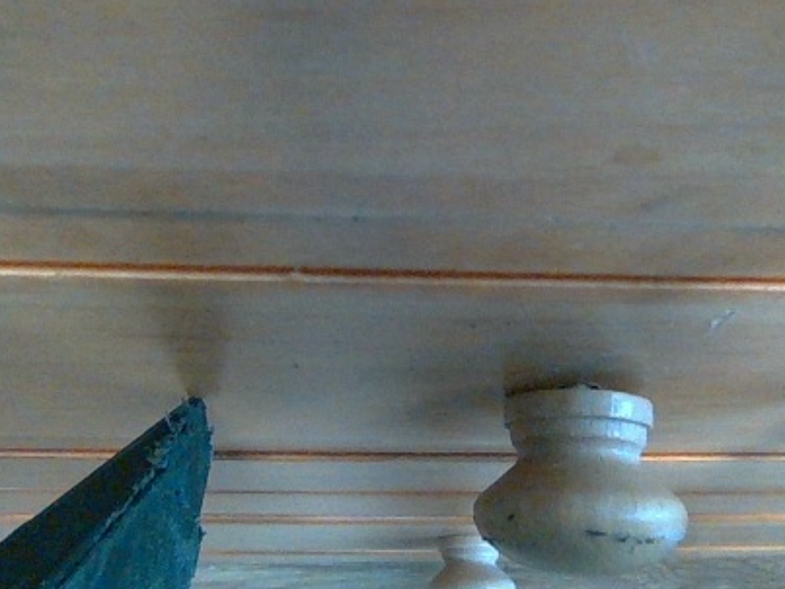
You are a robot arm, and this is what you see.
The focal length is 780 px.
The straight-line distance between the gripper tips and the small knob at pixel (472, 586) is 136 mm.
